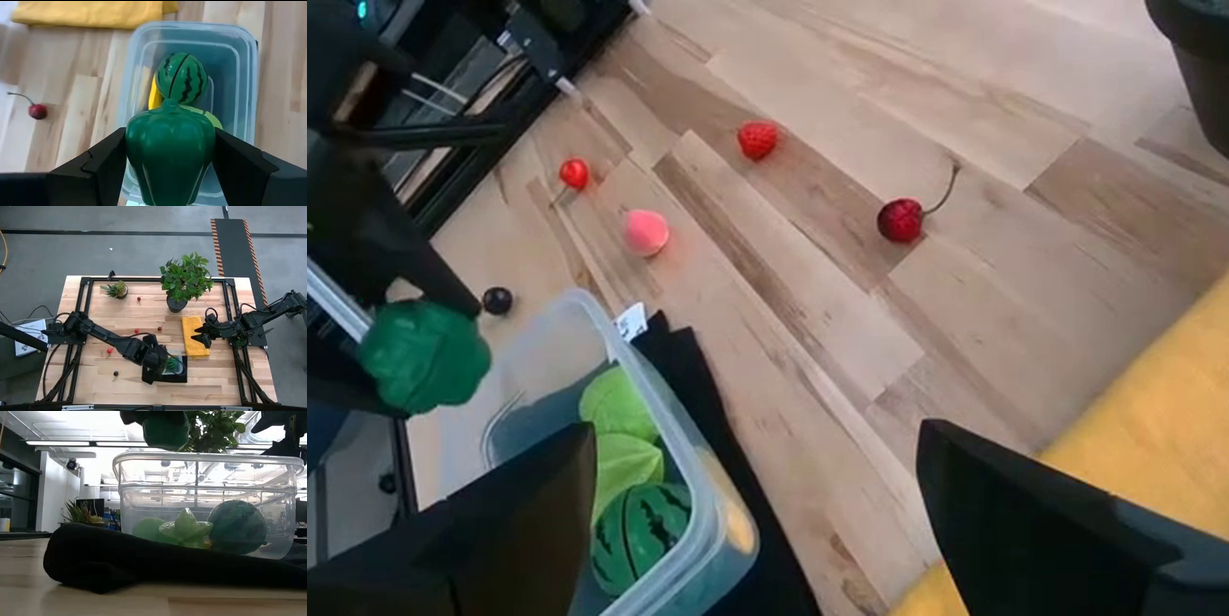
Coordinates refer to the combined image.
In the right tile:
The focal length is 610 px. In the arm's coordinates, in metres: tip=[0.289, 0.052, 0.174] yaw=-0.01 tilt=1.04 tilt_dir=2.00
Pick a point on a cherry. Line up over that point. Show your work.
Cherry: at (903, 219)
Where the gripper would land: (1014, 585)
Gap right in the picture ≈ -0.008 m
Gap up in the picture ≈ 0.177 m
Picture right, in the arm's axes = (cos(yaw), sin(yaw)) = (cos(-0.01), sin(-0.01)) = (1.000, -0.010)
Picture up, in the arm's axes = (-sin(yaw), cos(yaw)) = (0.010, 1.000)
Move = gap right × picture right + gap up × picture up = -0.008 × (1.000, -0.010) + 0.177 × (0.010, 1.000) = (-0.006, 0.177) m
Goal = tip + move = (0.289, 0.052) + (-0.006, 0.177) = (0.283, 0.229) m
Distance to move = √((-0.006)² + 0.177²) = 0.177 m
Lined up before moving (within 0.02 m)? 0.177 ≥ 0.02, so no
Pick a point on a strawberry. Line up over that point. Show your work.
Strawberry: at (756, 139)
Where the gripper would land: (1014, 585)
Gap right in the picture ≈ -0.087 m
Gap up in the picture ≈ 0.283 m
Picture right, in the arm's axes = (cos(yaw), sin(yaw)) = (cos(-0.01), sin(-0.01)) = (1.000, -0.010)
Picture up, in the arm's axes = (-sin(yaw), cos(yaw)) = (0.010, 1.000)
Move = gap right × picture right + gap up × picture up = -0.087 × (1.000, -0.010) + 0.283 × (0.010, 1.000) = (-0.084, 0.284) m
Goal = tip + move = (0.289, 0.052) + (-0.084, 0.284) = (0.205, 0.336) m
Distance to move = √((-0.084)² + 0.284²) = 0.296 m
Lined up before moving (within 0.02 m)? 0.296 ≥ 0.02, so no
